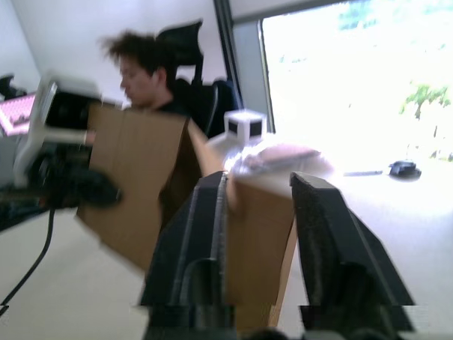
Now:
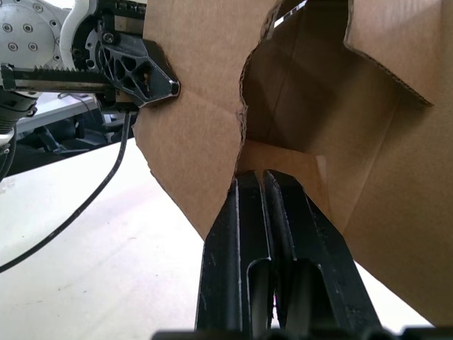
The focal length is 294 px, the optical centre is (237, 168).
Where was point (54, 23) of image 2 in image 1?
[7, 150]
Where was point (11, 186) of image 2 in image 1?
out of view
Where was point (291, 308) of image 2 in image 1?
on the gripper
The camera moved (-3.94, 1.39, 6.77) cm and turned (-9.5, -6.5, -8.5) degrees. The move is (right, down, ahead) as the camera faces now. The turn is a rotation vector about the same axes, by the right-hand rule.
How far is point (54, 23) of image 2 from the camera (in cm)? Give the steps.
Same point in image 1: (7, 150)
Lens distortion: small
With the camera's turn undone = (7, 150) rotated by (9.5, 6.5, 8.5) degrees = (59, 73)
Disparity in y = 73 - 23 = 50 px
Pixels from centre = 73 - 168 = -95 px
Depth = (focal length · move down - pixels from centre · move ahead) / disparity = (294 · 1.39 - (-95) · 6.77) / 50 = (408.66 - (-643.15)) / 50 = 1051.81 / 50 = 21.0 cm
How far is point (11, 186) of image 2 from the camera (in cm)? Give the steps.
Same point in image 1: out of view, so can't triangulate
Depth ≈ 49.6 cm
